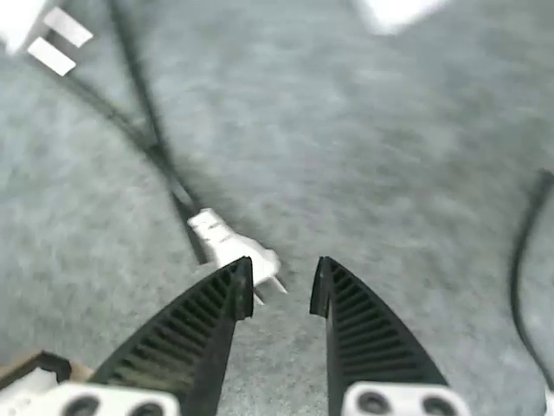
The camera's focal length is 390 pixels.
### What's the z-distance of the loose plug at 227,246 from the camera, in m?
0.165 metres.

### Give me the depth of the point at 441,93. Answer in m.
0.152 metres.

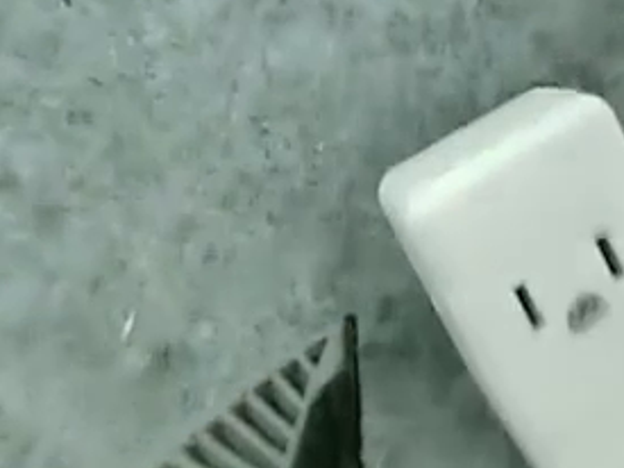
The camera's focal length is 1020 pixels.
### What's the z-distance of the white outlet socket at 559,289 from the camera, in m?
0.126 metres.

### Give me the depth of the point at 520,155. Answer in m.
0.122 metres.

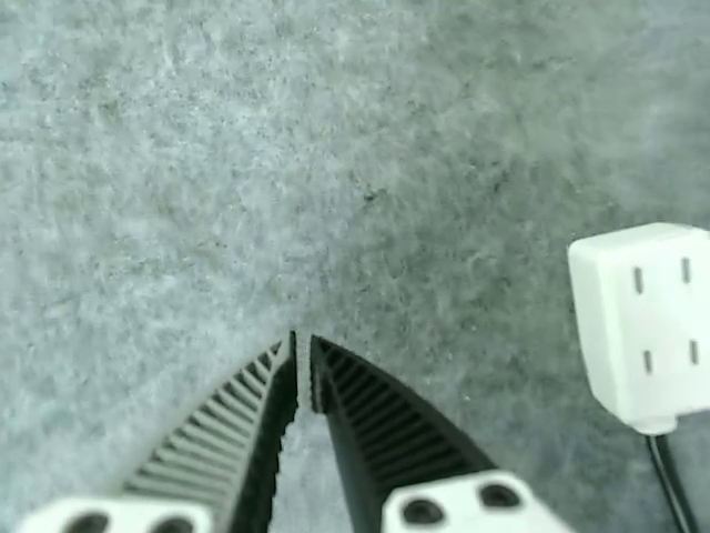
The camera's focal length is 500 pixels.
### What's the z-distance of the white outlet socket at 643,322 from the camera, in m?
0.126 metres.

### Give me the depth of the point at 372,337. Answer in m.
0.150 metres.

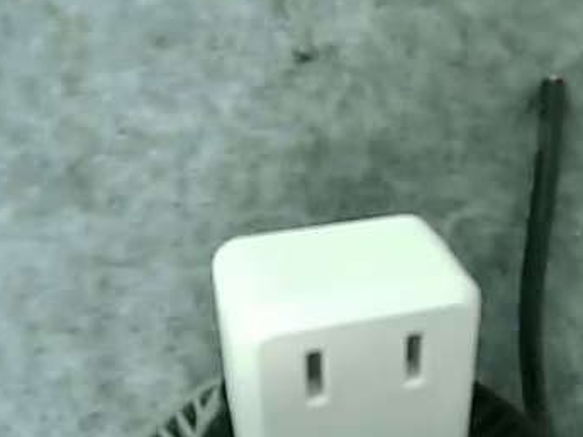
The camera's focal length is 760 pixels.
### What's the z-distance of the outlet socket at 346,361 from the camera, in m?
0.091 metres.

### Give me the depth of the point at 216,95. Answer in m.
0.125 metres.

